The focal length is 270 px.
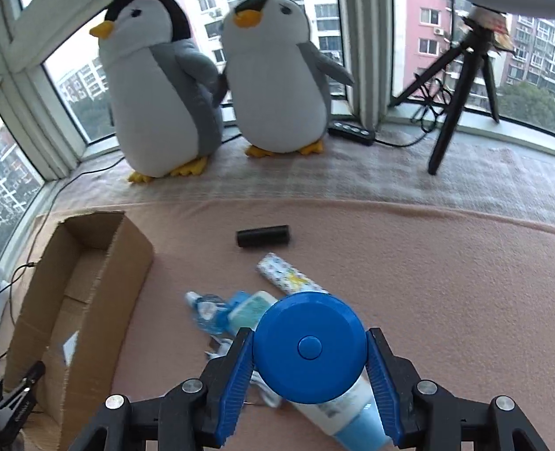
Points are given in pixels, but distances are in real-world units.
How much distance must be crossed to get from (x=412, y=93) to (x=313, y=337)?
1.170ft

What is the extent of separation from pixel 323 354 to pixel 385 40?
0.351 metres

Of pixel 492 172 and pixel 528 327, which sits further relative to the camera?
pixel 492 172

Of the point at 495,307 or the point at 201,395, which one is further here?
the point at 495,307

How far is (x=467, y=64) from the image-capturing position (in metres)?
0.208

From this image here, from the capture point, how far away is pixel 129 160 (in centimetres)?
38.1

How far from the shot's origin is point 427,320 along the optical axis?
18.7 centimetres

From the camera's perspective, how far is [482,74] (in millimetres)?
243

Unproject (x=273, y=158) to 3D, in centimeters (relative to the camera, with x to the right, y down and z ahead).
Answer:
(-0.7, -9.0, 36.1)

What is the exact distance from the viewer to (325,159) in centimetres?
33.8

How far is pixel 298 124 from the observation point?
31.5cm

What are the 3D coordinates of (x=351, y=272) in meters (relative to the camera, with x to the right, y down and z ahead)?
(0.064, 0.040, 0.230)

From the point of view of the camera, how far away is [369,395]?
0.461 ft

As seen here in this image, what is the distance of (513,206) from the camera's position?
0.779 feet

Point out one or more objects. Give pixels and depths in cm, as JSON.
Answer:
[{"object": "white-and-blue tube", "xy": [343, 421], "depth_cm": 13.4}, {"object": "cardboard box", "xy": [87, 284], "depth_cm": 29.0}, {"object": "patterned lighter", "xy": [290, 280], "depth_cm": 22.7}, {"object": "blue round case", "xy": [311, 346], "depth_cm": 10.1}, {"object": "pink blanket", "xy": [484, 293], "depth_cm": 18.6}, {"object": "black cylinder", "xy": [264, 236], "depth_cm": 26.0}]

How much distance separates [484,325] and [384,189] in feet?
0.575

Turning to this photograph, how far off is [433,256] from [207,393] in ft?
0.741

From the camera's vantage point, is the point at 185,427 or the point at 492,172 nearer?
the point at 185,427
